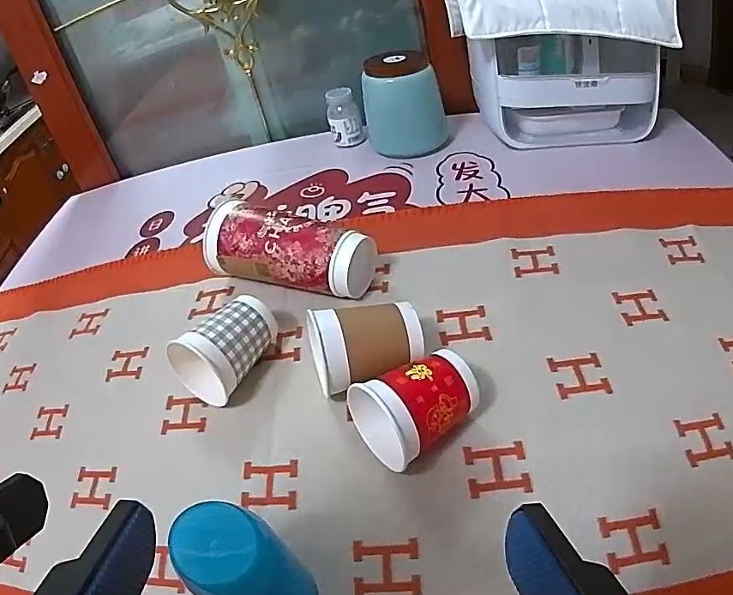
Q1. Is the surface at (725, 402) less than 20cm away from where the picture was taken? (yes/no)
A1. No

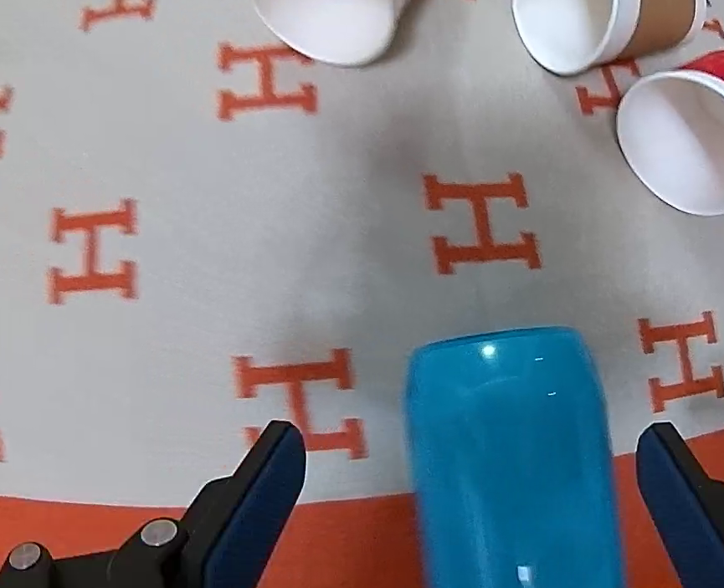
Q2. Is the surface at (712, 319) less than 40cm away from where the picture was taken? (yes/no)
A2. Yes

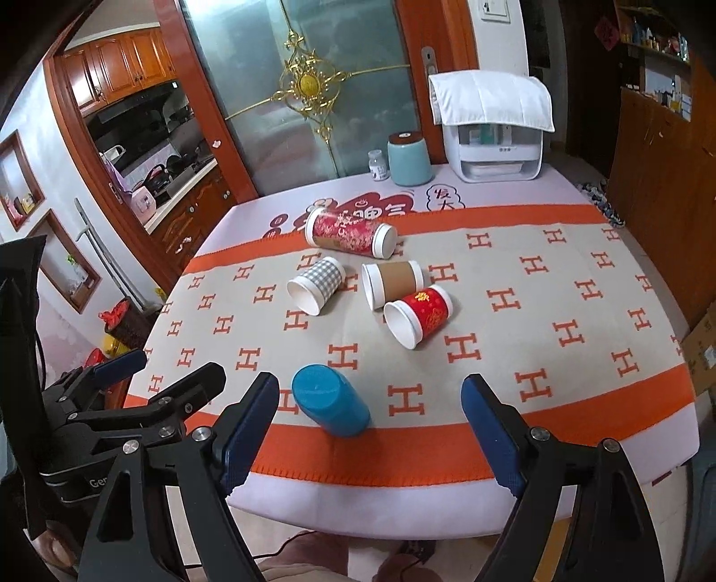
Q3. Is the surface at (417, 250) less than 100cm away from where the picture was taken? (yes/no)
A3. Yes

